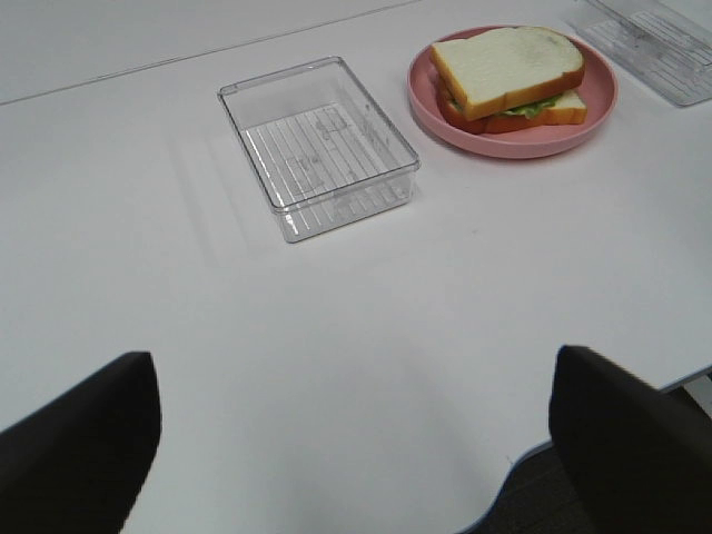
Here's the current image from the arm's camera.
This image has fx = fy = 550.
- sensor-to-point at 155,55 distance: 68.7cm
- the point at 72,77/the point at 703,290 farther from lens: the point at 72,77
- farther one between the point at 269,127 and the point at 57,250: the point at 269,127
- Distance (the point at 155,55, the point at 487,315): 52.6cm
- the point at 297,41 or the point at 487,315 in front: the point at 487,315
